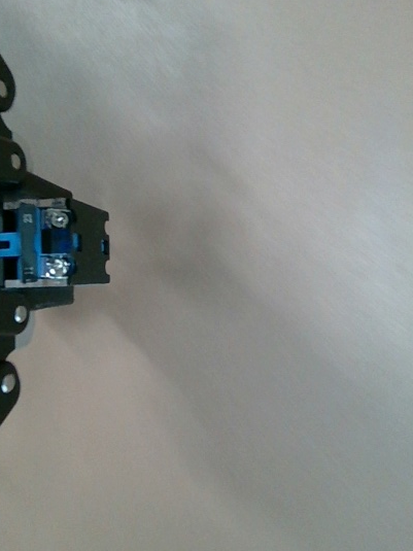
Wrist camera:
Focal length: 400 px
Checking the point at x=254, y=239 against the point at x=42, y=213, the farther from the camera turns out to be the point at x=254, y=239.
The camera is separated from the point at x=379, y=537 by 8 in.
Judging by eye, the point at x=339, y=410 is 7 in from the camera.
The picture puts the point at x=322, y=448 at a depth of 8 in.
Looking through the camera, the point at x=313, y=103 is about 7 in away.
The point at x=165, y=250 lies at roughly 8 in from the camera.
